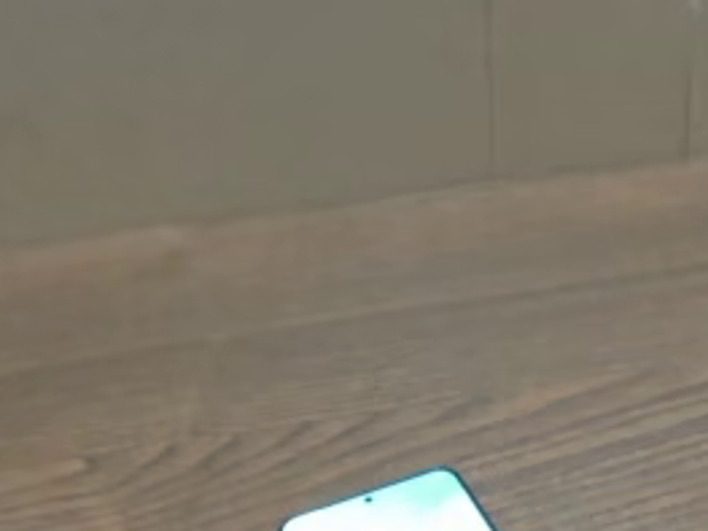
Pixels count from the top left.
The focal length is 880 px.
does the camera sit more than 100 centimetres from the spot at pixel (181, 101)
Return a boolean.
False

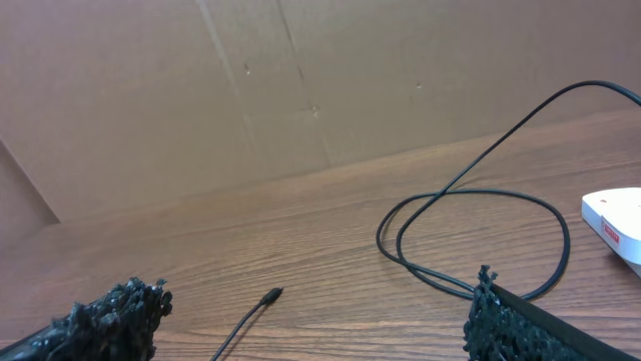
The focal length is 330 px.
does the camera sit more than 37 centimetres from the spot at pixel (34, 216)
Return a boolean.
True

